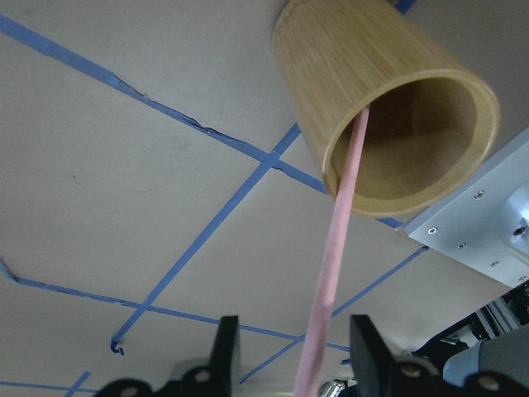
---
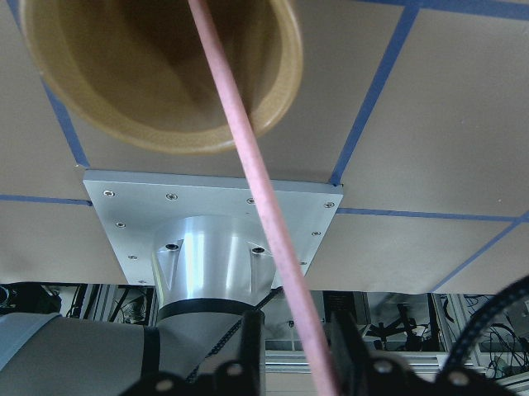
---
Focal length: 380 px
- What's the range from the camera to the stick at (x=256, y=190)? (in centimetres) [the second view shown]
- 13.7 cm
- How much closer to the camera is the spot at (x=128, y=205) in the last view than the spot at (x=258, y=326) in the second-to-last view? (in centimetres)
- 12.8 cm
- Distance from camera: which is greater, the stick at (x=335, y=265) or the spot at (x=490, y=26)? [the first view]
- The spot at (x=490, y=26)
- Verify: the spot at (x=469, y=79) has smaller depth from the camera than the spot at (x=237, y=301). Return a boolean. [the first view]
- True
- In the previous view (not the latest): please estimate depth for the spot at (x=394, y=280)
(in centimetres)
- 49.8 cm
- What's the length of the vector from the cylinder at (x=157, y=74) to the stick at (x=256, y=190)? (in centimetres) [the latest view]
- 8.2 cm
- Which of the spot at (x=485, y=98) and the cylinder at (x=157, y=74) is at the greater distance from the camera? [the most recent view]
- The spot at (x=485, y=98)
